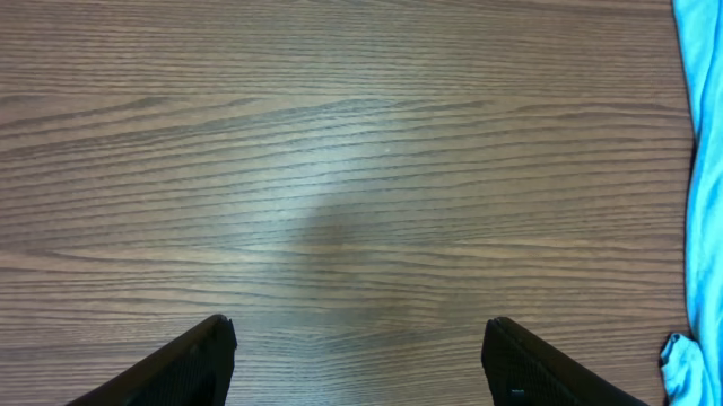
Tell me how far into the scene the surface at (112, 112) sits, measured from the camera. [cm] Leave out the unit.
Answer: 28
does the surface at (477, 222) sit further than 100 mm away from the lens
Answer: yes
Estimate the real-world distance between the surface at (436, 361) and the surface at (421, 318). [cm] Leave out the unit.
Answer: 4
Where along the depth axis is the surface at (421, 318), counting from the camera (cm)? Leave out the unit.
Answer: 30
